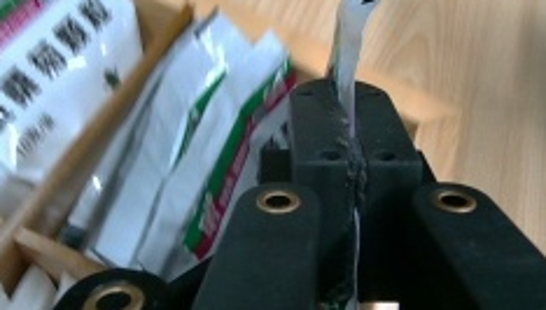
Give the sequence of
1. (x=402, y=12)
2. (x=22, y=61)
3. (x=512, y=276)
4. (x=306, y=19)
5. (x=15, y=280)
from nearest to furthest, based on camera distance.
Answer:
(x=512, y=276)
(x=15, y=280)
(x=22, y=61)
(x=306, y=19)
(x=402, y=12)

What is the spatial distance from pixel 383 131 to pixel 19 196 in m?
0.08

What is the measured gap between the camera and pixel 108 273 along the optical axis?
0.07m

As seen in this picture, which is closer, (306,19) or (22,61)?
(22,61)

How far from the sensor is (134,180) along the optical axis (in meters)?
0.10

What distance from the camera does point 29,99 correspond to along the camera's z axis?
0.12 m

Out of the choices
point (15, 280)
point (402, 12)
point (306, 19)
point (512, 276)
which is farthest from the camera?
point (402, 12)

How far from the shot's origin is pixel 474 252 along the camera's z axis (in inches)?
2.57

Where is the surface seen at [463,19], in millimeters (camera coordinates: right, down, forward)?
(109, -78, 282)

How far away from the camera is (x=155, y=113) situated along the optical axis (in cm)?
11.2

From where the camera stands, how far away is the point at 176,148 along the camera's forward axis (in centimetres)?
11.0

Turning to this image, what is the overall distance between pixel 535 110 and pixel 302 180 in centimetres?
21.9

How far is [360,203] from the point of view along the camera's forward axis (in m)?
0.09

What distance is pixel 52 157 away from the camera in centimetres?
11.6

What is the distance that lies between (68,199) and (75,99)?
0.096ft

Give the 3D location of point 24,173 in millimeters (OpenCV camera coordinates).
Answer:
(-53, 4, 112)

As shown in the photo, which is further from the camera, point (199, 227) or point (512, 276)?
point (199, 227)

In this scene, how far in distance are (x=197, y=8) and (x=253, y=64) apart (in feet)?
0.08

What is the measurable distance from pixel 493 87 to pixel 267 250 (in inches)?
9.00

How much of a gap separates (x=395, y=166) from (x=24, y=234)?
6.8 centimetres

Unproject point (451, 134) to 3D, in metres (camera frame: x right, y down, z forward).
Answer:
(0.084, -0.010, 0.233)

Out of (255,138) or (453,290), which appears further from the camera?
(255,138)

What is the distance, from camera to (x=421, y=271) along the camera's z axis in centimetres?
7.8
